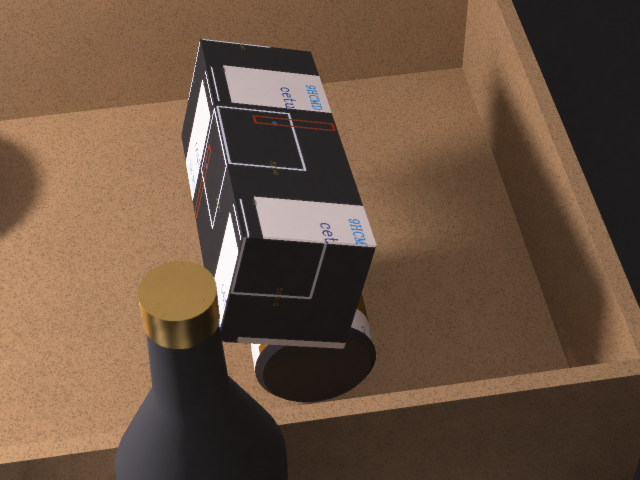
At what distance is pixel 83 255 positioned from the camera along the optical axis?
0.925m

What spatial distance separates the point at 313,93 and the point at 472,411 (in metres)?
0.229

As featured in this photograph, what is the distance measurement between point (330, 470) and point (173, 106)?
394 millimetres

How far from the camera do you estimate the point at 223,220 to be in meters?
0.735

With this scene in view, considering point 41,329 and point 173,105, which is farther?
point 173,105

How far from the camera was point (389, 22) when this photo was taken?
100.9 centimetres

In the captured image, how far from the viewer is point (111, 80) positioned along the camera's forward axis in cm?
100.7

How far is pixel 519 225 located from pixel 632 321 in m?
0.215

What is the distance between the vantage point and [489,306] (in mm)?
890

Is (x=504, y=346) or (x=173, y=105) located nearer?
(x=504, y=346)

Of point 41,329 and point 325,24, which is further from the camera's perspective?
point 325,24

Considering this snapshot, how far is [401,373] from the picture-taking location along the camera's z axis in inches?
33.63

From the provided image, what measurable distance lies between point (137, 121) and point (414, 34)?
0.721 feet

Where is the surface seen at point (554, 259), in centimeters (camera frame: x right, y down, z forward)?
(14.9, 1.2, 85.8)

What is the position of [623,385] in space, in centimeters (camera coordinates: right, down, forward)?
(16.1, 7.7, 71.2)

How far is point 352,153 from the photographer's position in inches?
38.97

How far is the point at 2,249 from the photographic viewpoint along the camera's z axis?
0.930m

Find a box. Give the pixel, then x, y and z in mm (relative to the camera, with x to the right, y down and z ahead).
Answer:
(274, 197), at (-24, -23, 721)
